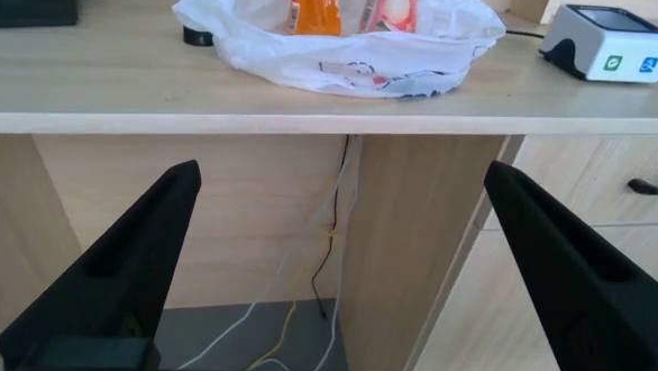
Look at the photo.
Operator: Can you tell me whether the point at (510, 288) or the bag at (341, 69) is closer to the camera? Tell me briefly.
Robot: The closer one is the bag at (341, 69).
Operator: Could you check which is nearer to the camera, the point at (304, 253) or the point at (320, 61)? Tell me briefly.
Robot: The closer one is the point at (320, 61).
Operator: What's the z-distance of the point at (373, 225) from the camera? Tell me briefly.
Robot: 80.9 centimetres.
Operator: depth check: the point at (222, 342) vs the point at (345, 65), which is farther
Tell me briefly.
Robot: That's the point at (222, 342).
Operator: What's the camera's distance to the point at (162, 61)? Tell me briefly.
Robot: 39.4 centimetres or so.
